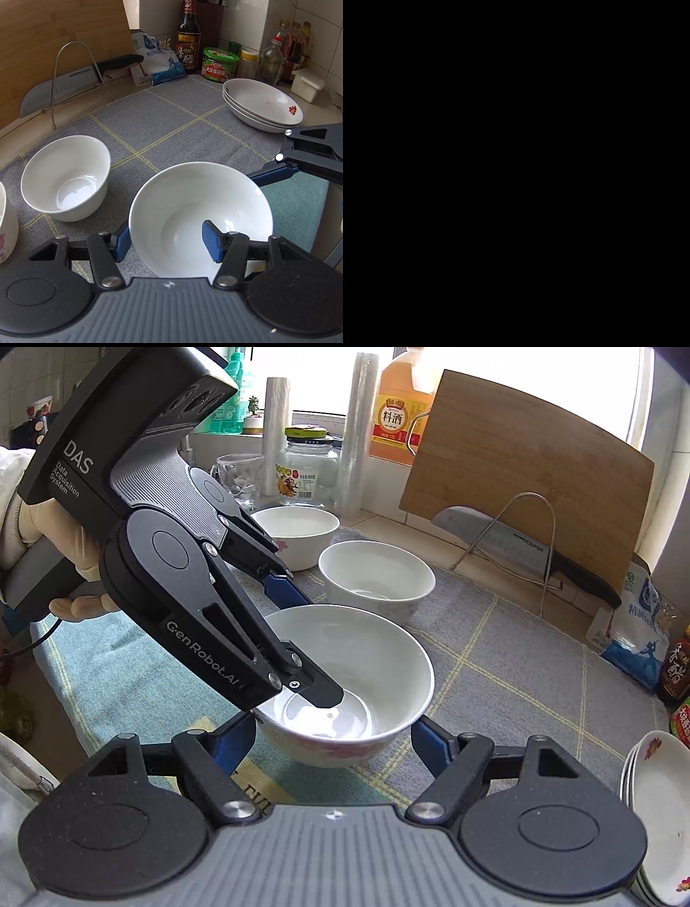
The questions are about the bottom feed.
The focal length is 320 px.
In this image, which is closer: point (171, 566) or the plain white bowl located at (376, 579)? Point (171, 566).
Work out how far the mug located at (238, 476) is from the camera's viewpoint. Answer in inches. 17.9 inches.
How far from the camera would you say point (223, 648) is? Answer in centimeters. 9.9 centimeters.
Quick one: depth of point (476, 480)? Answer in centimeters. 37.5 centimeters.
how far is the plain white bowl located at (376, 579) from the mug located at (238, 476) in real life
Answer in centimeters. 30.4 centimeters.
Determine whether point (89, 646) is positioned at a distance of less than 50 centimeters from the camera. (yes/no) Yes.
